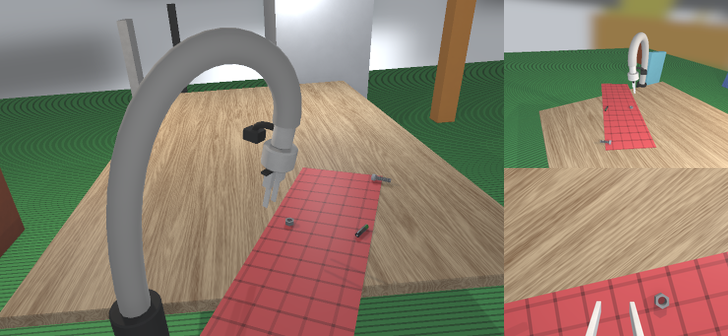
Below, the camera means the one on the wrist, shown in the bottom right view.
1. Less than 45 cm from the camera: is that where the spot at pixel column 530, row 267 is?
Yes.
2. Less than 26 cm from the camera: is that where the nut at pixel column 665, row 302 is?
Yes.
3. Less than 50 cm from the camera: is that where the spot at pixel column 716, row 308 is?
Yes.
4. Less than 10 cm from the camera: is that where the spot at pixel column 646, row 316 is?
No.
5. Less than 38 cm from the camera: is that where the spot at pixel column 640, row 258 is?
Yes.
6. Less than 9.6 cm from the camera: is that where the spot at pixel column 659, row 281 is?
No.
